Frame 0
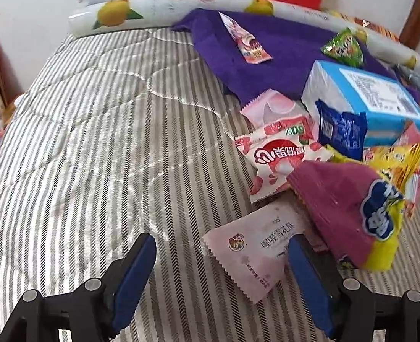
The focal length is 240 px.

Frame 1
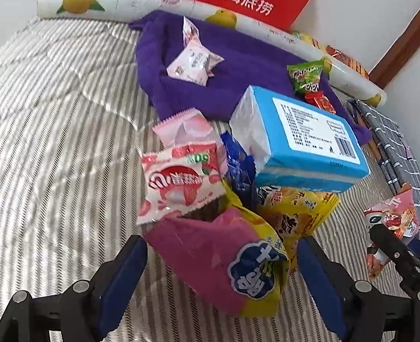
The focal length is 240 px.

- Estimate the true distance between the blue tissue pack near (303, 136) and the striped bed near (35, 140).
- 246 mm
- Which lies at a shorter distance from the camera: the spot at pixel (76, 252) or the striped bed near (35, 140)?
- the spot at pixel (76, 252)
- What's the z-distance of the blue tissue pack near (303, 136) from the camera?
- 204 mm
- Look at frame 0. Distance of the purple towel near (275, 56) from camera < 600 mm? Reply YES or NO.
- YES
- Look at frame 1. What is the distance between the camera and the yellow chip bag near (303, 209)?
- 165 mm
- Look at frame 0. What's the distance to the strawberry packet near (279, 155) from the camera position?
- 173 mm
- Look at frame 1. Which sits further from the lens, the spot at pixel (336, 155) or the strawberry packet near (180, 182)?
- the spot at pixel (336, 155)
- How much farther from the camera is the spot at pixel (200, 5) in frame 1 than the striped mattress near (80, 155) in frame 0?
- 139 mm
